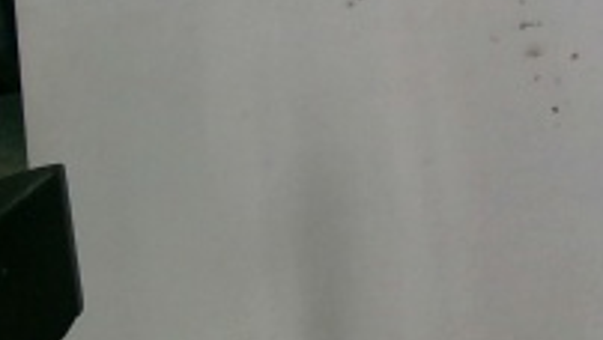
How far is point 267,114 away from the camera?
23.1 centimetres

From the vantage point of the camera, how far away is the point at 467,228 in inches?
8.80

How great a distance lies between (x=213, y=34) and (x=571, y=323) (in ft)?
0.529

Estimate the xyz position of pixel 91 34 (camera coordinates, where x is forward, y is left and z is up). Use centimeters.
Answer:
(23.8, 7.6, 4.9)

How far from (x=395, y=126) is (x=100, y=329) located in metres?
0.122

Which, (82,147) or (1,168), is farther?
(1,168)

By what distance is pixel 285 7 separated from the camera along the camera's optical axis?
9.31 inches

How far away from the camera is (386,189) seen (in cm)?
22.6

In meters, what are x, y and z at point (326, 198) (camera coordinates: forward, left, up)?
(0.227, -0.009, -0.010)

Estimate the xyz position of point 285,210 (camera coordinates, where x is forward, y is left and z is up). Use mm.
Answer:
(227, 5, -14)

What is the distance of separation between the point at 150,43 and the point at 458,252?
5.20 inches

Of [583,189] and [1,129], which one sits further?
[1,129]

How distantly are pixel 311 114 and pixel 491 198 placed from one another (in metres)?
0.069

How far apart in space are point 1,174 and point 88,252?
14.0 cm

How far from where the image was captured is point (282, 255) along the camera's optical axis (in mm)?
224

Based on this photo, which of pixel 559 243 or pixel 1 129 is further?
pixel 1 129

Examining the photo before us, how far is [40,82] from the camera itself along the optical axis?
0.774ft

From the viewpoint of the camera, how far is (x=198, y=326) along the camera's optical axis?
0.729ft

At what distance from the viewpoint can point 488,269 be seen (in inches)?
8.72

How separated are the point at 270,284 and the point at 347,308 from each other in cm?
2.8

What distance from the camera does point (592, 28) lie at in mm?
231
